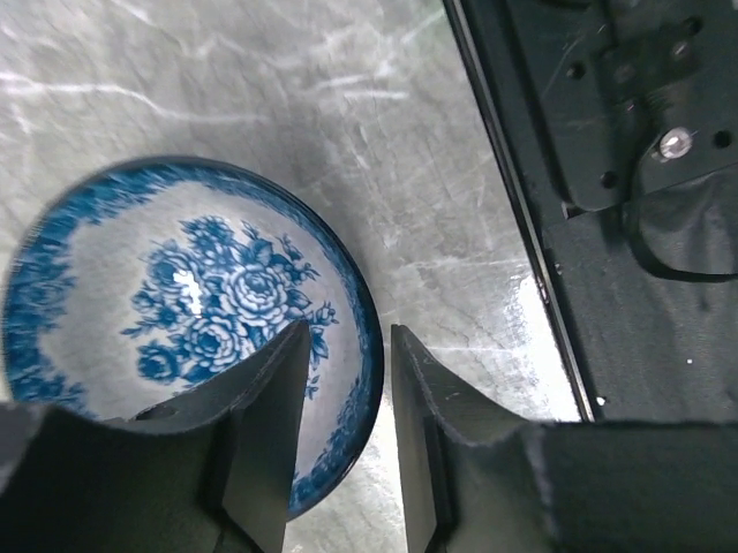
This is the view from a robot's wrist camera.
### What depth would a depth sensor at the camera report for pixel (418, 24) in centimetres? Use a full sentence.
The z-distance from the camera to pixel (418, 24) is 16.7 centimeters.

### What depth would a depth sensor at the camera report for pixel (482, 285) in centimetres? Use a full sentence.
The z-distance from the camera to pixel (482, 285) is 18.0 centimeters.

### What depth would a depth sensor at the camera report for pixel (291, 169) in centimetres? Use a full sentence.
The z-distance from the camera to pixel (291, 169) is 17.9 centimeters.

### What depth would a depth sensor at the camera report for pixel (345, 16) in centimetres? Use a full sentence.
The z-distance from the camera to pixel (345, 16) is 16.9 centimeters.

